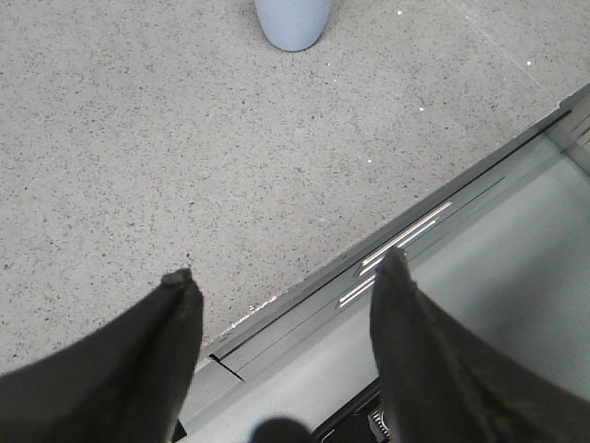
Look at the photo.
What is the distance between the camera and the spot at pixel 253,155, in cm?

Roughly 37.3 cm.

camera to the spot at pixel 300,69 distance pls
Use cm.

It's roughly 41.1 cm from the lens.

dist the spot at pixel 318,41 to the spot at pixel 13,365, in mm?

Estimated: 354 mm.

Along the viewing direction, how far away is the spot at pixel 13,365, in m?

Maybe 0.303 m.

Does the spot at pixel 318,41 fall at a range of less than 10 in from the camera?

no

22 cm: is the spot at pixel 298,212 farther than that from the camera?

yes

